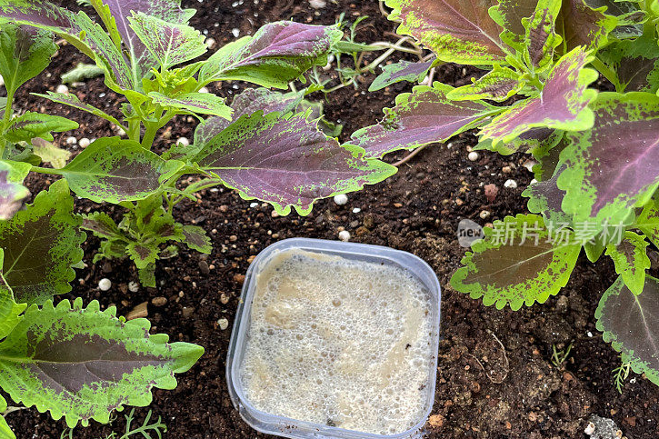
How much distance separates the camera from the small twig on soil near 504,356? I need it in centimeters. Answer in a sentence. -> The depth of the small twig on soil near 504,356 is 58.2 cm.
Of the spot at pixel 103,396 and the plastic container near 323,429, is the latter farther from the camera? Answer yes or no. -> yes
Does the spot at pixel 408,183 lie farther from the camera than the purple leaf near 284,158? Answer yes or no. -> yes
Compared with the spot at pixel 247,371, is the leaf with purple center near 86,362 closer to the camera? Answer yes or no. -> yes
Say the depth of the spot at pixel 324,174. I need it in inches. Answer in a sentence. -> The z-distance from the camera to the spot at pixel 324,174 is 18.7 in.
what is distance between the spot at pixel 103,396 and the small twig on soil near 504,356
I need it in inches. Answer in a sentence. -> The distance from the spot at pixel 103,396 to the small twig on soil near 504,356 is 9.8 in.
